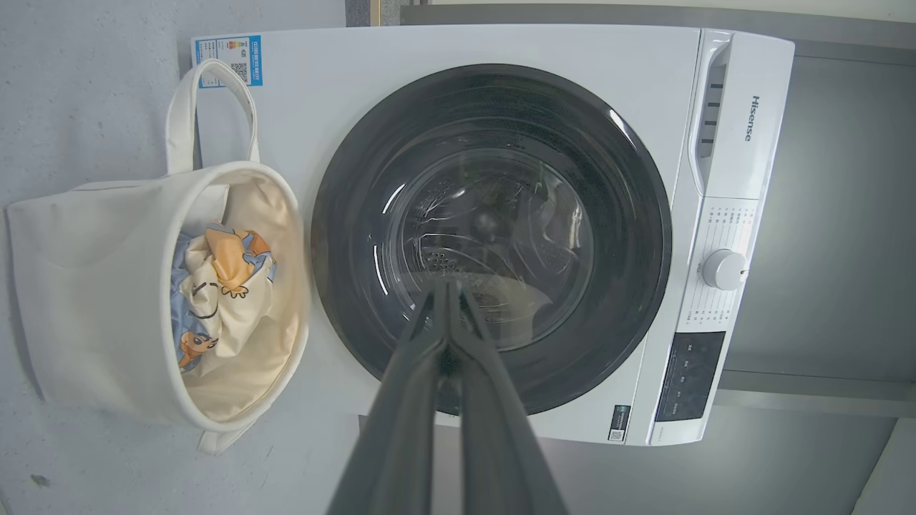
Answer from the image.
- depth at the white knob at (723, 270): 46.9 cm
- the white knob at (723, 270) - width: 5.3 cm
